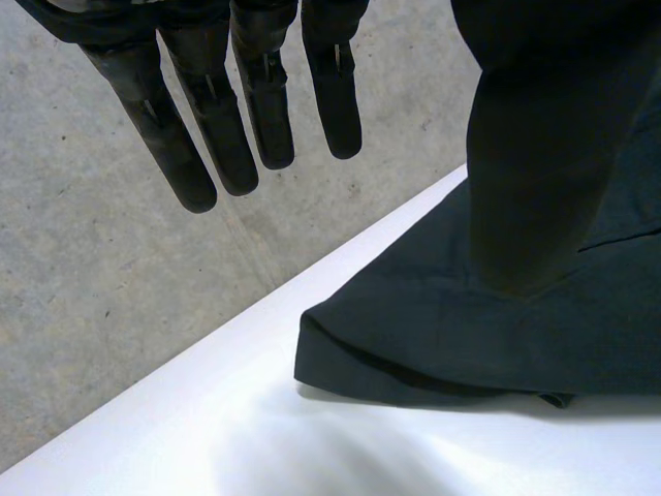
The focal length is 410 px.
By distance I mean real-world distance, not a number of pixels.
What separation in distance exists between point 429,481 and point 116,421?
1.306ft

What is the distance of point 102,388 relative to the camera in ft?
1.737

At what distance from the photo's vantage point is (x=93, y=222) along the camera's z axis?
1.703ft

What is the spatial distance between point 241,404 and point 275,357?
0.214 feet

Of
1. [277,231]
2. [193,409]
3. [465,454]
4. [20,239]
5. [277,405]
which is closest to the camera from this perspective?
[465,454]

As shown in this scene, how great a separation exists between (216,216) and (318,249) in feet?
0.575

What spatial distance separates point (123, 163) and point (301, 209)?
0.861 feet

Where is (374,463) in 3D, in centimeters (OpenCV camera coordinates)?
(2.4, 12.1, 23.0)

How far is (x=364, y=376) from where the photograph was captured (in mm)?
290

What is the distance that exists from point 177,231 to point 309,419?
1.221 ft

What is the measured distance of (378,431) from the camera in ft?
0.821

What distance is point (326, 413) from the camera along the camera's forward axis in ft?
0.944

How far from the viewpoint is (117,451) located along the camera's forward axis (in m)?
0.391

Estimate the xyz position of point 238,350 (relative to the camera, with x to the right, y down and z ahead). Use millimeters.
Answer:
(-110, 117, 475)

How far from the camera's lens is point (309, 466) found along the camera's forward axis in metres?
0.249

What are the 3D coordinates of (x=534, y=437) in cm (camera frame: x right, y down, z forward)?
(10.1, 9.3, 20.1)

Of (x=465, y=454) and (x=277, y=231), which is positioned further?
(x=277, y=231)

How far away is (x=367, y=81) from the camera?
0.710 metres

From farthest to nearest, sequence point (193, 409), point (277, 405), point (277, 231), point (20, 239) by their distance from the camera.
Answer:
1. point (277, 231)
2. point (20, 239)
3. point (193, 409)
4. point (277, 405)

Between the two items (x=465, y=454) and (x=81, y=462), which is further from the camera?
(x=81, y=462)

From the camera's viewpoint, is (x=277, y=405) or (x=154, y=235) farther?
(x=154, y=235)

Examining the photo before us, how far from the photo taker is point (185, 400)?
421 mm

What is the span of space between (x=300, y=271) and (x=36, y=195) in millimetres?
366
